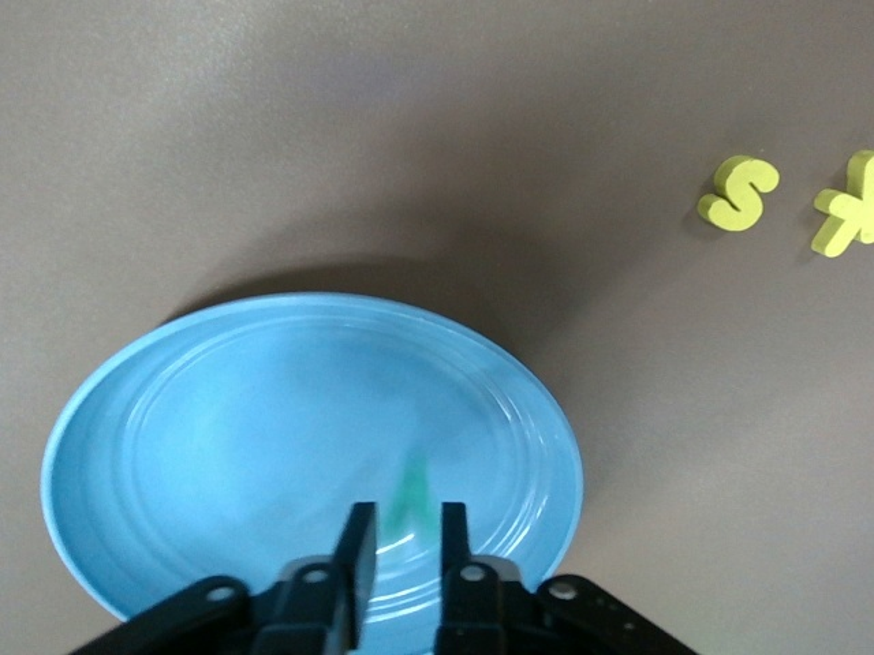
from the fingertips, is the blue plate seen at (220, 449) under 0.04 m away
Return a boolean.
false

